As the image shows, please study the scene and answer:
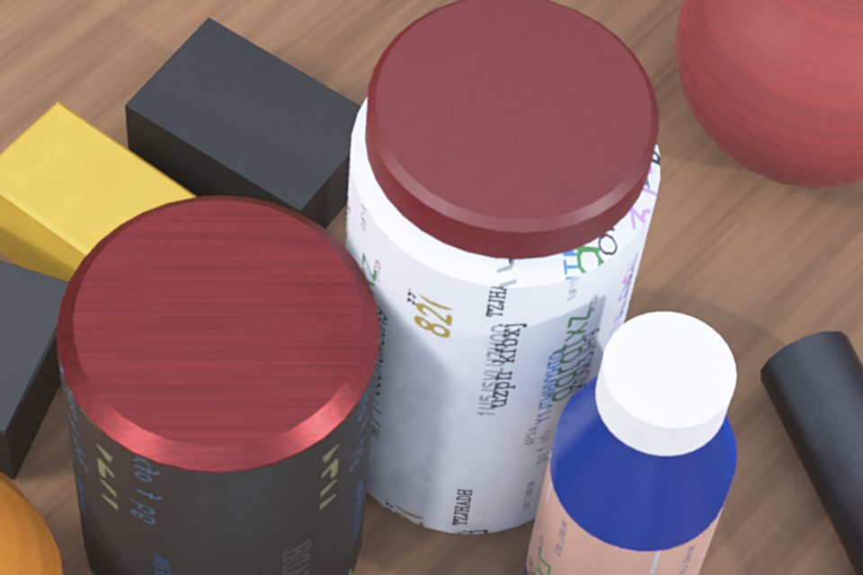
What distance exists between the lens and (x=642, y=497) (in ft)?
1.774

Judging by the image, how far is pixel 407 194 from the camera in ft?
1.692

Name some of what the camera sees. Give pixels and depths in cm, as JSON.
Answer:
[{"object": "jar", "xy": [494, 244], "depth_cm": 51.5}, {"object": "can", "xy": [219, 393], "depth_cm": 52.8}]

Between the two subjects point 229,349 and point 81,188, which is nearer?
point 229,349

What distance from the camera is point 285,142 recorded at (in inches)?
26.34

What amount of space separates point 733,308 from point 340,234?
0.380ft

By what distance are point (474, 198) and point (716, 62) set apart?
0.169 m

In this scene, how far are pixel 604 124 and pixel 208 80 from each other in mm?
187

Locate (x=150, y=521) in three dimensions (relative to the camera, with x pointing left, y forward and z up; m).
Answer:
(0.066, 0.550, -0.055)

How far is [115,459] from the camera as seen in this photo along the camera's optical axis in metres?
0.533

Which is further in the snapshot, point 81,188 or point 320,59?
point 320,59

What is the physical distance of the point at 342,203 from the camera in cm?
68.7

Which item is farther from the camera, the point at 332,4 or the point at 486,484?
the point at 332,4

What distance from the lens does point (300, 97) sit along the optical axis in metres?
0.678

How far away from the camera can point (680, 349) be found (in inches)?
20.86

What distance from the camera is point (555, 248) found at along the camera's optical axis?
519mm

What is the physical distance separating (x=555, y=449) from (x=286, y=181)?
143mm

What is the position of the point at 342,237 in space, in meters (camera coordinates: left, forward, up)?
(0.026, 0.684, 0.014)
